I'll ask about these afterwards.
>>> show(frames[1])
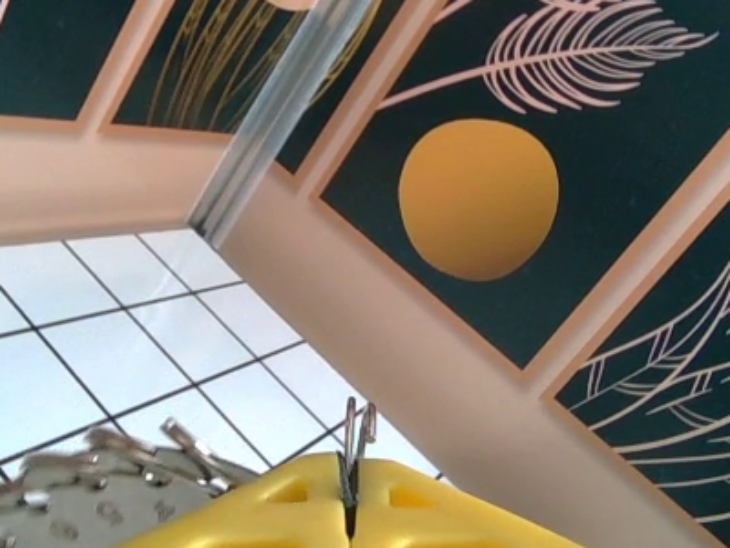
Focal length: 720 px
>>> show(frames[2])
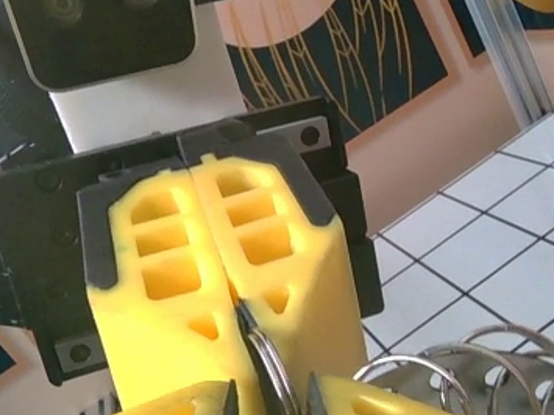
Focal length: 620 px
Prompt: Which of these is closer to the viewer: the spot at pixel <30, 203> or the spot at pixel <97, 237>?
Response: The spot at pixel <97, 237>.

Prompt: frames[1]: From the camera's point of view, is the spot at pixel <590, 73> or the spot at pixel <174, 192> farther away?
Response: The spot at pixel <174, 192>.

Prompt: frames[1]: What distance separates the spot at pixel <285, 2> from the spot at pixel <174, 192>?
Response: 25.5 cm.

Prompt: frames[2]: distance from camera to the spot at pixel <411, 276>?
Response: 70.9 cm.

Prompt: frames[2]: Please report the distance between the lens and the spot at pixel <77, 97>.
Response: 16.6 cm.

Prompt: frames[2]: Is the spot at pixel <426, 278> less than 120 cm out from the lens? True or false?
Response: True.

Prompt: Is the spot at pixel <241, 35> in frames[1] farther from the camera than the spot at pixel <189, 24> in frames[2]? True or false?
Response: True.

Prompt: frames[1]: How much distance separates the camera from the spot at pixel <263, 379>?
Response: 69.6 cm.

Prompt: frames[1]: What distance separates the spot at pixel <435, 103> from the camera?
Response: 79.7 cm.

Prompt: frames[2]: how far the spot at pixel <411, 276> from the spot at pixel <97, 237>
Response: 61.6 cm.

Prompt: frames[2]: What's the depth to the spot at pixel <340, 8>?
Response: 79.8 cm.

